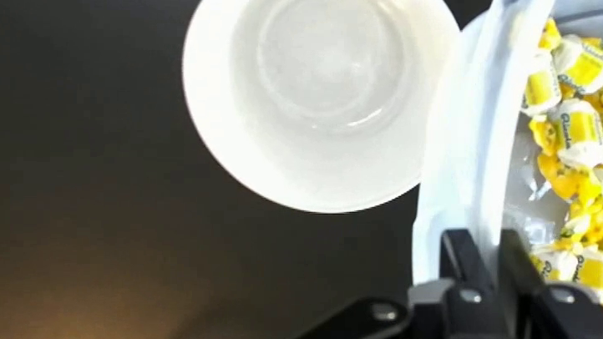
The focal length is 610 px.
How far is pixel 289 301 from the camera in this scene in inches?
20.59

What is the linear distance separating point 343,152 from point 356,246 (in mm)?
102

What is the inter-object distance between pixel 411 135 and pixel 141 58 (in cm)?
19.4

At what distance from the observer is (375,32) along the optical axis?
0.407 metres

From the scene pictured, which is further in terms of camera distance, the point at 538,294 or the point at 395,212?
the point at 395,212

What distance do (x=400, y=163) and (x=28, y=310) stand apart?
36.2 cm

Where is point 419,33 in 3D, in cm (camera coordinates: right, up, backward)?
(7.3, 8.3, -37.7)

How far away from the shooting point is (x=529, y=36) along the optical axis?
157 mm

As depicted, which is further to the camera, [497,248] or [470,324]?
[497,248]

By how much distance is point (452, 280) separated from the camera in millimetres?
135

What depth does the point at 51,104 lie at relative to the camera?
469mm

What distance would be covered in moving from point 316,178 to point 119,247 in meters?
0.202

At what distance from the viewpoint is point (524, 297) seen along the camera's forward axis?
130 millimetres

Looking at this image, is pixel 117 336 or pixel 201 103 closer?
pixel 201 103

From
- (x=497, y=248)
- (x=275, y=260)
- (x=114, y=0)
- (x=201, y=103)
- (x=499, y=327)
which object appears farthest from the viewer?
(x=275, y=260)

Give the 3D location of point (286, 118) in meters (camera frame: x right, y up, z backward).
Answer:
(-0.009, 0.034, -0.431)

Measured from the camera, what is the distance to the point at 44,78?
46.0 cm

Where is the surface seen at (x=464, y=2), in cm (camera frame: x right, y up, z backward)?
(10.8, 11.0, -40.3)

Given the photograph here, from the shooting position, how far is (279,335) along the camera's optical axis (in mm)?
539

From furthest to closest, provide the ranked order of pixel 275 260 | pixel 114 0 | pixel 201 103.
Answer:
1. pixel 275 260
2. pixel 114 0
3. pixel 201 103

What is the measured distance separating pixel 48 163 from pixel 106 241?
0.075 meters

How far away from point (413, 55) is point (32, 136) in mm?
286

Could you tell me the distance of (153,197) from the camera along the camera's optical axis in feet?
1.617
